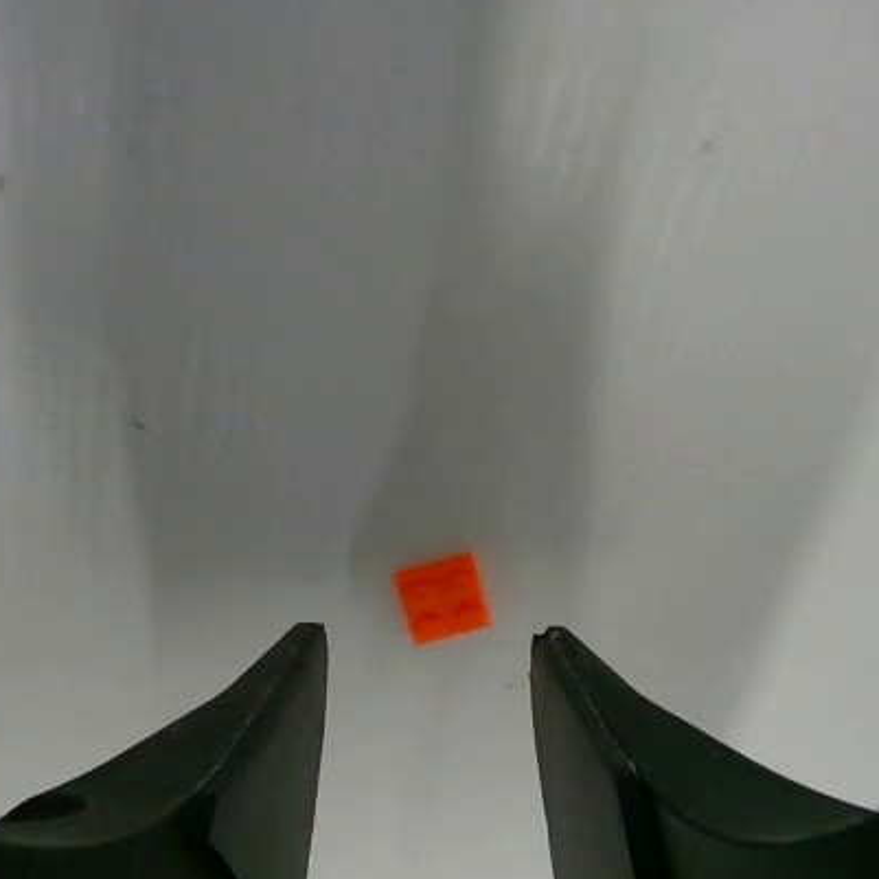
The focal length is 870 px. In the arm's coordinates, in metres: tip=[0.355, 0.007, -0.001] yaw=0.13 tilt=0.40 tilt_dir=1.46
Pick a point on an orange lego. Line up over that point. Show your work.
Orange lego: at (441, 599)
Going straight down, the gripper lands at: (415, 595)
Error right in the image ~ 0.005 m
Error up in the image ~ -0.001 m
Image right, in the arm's axes = (cos(yaw), sin(yaw)) = (cos(0.13), sin(0.13)) = (0.992, 0.130)
Image up, in the arm's axes = (-sin(yaw), cos(yaw)) = (-0.130, 0.992)
Move = error right * image right + error up * image up = 0.005 * (0.992, 0.130) + (-0.001) * (-0.130, 0.992) = (0.005, 0.000) m
New position = tip + move = (0.355, 0.007) + (0.005, 0.000) = (0.360, 0.007) m
Length of the move = sqrt(0.005**2 + 0.000**2) = 0.005 m
Lined up before moving (within 0.02 m)? 0.005 < 0.02, so yes
